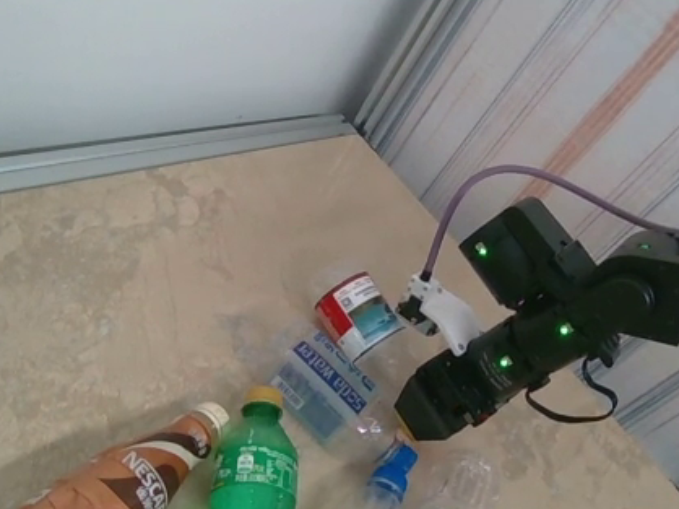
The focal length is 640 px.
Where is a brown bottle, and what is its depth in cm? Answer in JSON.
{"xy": [127, 487], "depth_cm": 38.7}
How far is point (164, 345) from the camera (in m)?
0.531
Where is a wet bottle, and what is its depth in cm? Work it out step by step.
Pixel: (257, 467)
Edge pixels: (211, 496), (295, 500)
Span in the image = √((295 - 211)² + (500 - 496)²) = 84 px
True span ≈ 5.8 cm
Depth = focal length · true span / span in the image = 640 · 5.8 / 84 = 44.2 cm
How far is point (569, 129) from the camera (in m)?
0.777
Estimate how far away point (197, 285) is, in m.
0.589
